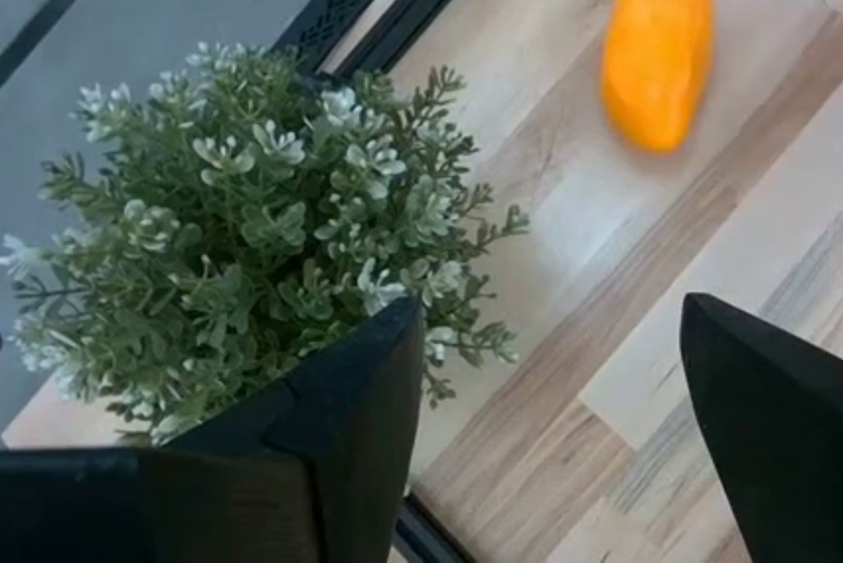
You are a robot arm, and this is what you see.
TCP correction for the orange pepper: Right 7.8 centimetres / up 2.6 centimetres.
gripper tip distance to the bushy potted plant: 12.8 centimetres.
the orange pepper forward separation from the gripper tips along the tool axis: 25.7 centimetres.
